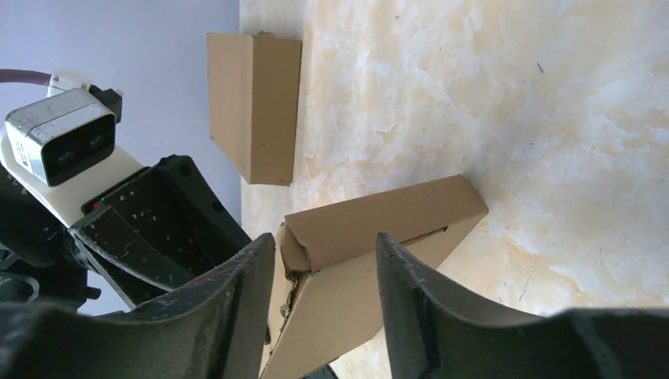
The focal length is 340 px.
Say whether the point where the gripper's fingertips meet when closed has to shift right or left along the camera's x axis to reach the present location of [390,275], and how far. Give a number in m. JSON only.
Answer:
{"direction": "right", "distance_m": 0.022}

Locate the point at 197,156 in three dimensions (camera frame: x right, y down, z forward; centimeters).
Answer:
(-28.3, -7.2, 70.1)

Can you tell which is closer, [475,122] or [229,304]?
[229,304]

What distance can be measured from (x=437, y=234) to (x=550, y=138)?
78mm

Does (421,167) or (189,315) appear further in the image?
(421,167)

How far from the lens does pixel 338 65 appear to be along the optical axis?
0.348 meters

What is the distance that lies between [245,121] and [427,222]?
314mm

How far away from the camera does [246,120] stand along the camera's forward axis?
1.421 ft

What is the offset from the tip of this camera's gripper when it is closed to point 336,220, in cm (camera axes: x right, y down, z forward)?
(0.5, -0.6, 1.9)

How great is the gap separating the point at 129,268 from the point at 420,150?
207 mm

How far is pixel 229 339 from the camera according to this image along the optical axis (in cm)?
7.9

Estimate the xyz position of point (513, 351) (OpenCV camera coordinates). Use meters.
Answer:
(0.023, 0.021, 0.044)

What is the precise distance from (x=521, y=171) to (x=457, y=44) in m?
0.093

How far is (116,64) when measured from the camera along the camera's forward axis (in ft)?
1.918

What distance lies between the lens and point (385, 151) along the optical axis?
0.298 meters

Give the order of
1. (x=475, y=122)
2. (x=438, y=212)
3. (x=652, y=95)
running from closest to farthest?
(x=652, y=95) < (x=438, y=212) < (x=475, y=122)

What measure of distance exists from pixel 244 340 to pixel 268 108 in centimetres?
36.4

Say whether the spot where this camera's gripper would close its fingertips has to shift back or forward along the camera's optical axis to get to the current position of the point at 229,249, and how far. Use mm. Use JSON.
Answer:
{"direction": "forward", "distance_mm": 81}

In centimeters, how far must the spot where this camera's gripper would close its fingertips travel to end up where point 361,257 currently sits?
2.4

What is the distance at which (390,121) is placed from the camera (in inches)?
11.36

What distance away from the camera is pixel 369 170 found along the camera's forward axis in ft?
1.051

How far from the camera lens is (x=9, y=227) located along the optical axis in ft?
0.716

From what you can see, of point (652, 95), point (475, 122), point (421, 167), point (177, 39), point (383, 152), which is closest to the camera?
point (652, 95)

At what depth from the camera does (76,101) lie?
0.582 ft

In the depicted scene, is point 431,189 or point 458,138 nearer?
point 431,189

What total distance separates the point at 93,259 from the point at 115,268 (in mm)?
13

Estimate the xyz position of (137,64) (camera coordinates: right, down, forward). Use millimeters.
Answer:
(-350, -226, 600)
